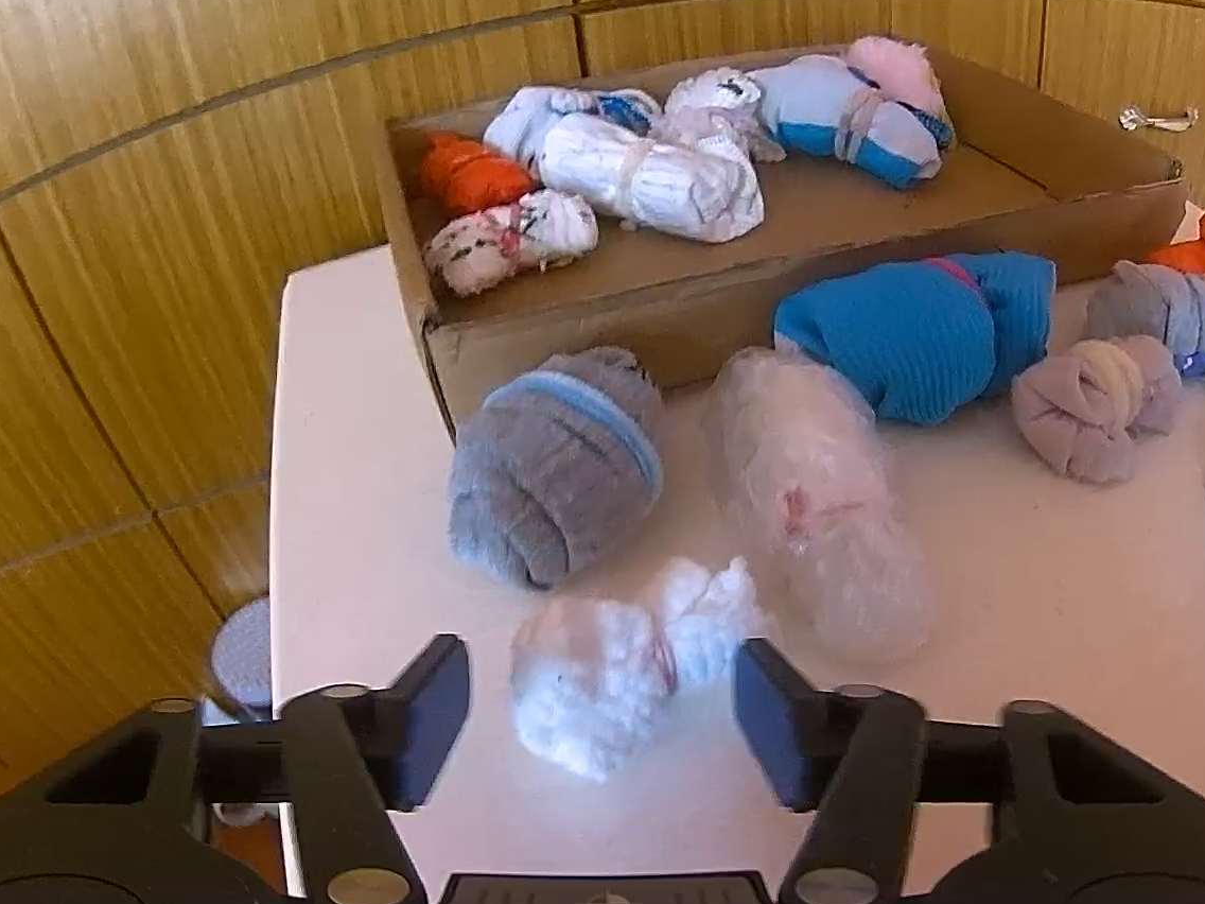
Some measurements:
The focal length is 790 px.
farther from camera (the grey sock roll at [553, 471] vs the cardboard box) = the cardboard box
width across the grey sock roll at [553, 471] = 6 centimetres
